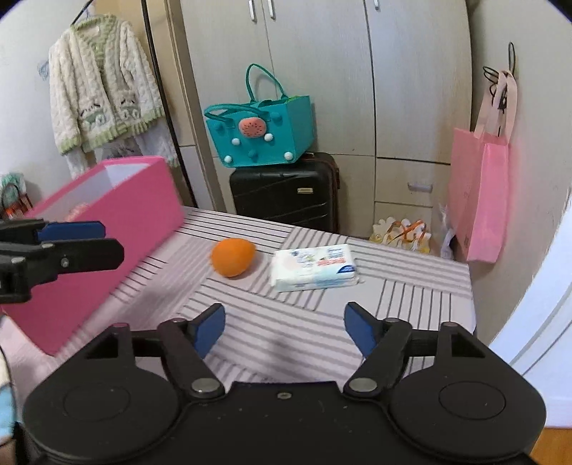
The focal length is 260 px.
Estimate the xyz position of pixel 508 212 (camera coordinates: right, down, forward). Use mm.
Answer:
(461, -74, 396)

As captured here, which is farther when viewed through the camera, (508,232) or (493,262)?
(493,262)

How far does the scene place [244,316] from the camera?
24.1cm

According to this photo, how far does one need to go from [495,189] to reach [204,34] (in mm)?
1092

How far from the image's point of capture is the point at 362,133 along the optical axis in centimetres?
85.9

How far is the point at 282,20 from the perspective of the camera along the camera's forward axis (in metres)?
0.666

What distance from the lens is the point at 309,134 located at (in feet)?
2.818

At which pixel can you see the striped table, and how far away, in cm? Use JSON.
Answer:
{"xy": [410, 297], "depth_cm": 23.4}

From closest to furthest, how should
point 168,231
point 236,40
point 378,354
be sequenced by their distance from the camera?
point 378,354
point 168,231
point 236,40

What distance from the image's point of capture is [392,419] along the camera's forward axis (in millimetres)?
43

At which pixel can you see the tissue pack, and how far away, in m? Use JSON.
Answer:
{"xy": [314, 267], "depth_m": 0.253}

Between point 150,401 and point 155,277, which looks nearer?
point 150,401

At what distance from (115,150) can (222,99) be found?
861mm

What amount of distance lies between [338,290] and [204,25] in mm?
1094

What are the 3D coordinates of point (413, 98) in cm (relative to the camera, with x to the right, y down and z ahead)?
(43.2, -50.0, 71.0)

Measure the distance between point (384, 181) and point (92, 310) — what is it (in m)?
0.980

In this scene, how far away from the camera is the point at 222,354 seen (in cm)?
21.1

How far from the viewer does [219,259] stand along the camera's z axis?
0.271 meters

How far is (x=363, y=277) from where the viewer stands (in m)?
0.263
